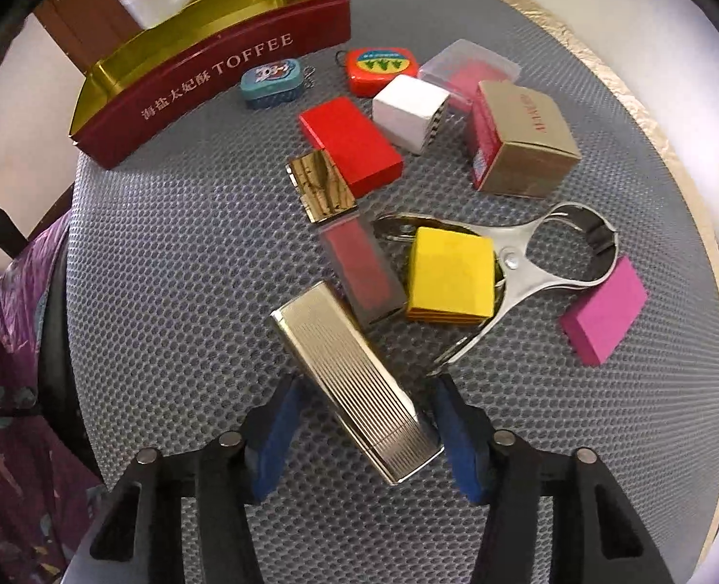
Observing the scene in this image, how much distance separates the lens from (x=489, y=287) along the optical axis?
100mm

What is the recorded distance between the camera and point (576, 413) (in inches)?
4.21

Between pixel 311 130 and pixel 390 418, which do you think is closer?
pixel 390 418

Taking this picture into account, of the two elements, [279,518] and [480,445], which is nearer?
[480,445]

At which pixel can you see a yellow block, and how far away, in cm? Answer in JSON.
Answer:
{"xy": [449, 277], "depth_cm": 10.2}

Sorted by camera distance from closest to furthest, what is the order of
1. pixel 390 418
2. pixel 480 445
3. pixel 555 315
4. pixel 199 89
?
pixel 480 445, pixel 390 418, pixel 555 315, pixel 199 89

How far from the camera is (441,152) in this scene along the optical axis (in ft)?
0.456

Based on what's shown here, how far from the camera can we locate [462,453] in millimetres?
73

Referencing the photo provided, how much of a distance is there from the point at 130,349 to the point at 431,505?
169mm

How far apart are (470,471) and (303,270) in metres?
0.101

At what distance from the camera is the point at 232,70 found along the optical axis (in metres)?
0.142

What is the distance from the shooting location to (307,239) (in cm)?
13.1

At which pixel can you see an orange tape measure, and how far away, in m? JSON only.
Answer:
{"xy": [381, 69], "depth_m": 0.141}

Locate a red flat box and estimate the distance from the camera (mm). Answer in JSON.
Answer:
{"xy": [350, 144], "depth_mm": 130}

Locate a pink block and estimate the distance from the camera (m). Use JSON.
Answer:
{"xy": [603, 310], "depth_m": 0.104}

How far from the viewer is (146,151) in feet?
0.483

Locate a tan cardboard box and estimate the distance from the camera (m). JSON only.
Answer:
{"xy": [523, 139], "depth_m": 0.100}

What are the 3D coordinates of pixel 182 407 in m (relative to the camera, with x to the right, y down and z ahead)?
(-0.086, 0.054, 0.117)

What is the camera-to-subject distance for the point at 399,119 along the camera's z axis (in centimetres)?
12.7

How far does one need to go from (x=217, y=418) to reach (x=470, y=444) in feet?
0.352

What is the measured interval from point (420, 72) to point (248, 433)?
202 millimetres

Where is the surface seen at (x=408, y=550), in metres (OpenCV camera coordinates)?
(0.022, 0.121, 0.097)

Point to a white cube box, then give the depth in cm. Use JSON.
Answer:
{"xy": [408, 110], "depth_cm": 11.9}
